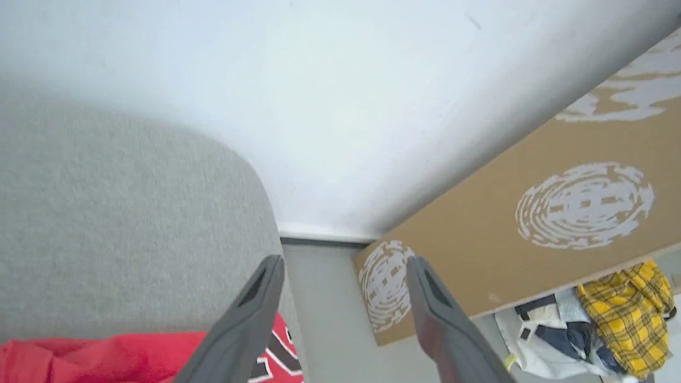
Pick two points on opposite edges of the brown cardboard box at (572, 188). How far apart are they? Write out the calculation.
True size: about 23.5 cm
Edges: (532, 132), (626, 265)
Size in the image = sqrt((626 - 532)^2 + (265 - 132)^2) = 163 px
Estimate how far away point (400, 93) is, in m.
0.466
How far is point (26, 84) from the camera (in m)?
0.317
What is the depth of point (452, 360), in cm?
7.0
